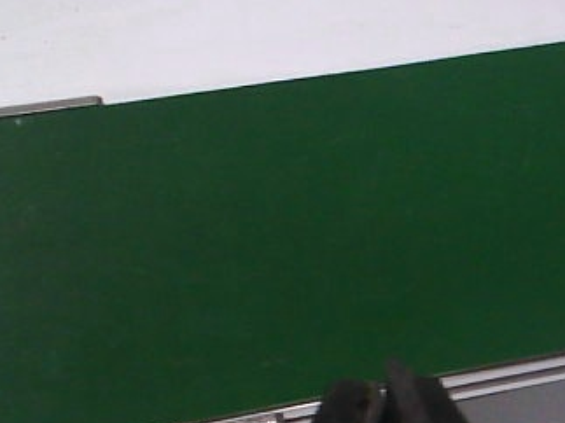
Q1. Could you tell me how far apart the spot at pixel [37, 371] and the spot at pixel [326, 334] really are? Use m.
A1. Looks like 0.098 m.

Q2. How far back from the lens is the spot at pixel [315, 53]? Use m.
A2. 0.482 m or so.

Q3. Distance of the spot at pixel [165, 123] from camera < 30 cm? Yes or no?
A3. no

